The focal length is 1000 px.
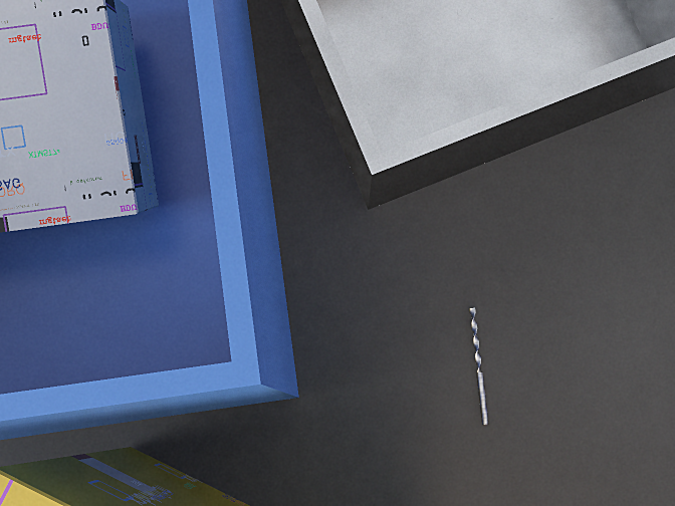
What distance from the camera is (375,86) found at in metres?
0.505

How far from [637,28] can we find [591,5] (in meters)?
0.026

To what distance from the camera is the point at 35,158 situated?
0.432m

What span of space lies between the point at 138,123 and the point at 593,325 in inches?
9.41

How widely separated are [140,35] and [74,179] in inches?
4.35

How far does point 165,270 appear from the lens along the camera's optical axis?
49.1 cm

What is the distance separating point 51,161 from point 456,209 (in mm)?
194

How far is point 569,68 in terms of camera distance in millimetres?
506

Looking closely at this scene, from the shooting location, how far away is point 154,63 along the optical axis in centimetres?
50.8

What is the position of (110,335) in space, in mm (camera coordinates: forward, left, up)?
(486, 110, -40)

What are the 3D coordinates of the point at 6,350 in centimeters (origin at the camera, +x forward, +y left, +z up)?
(48.5, 16.0, -4.7)

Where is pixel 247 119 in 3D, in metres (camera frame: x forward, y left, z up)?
(0.374, 0.034, 0.050)

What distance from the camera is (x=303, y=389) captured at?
1.588 feet

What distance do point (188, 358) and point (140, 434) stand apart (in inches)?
1.67

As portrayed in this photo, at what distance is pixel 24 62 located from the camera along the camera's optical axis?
42.8 centimetres

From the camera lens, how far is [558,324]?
0.488m

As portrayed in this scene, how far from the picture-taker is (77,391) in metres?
0.266
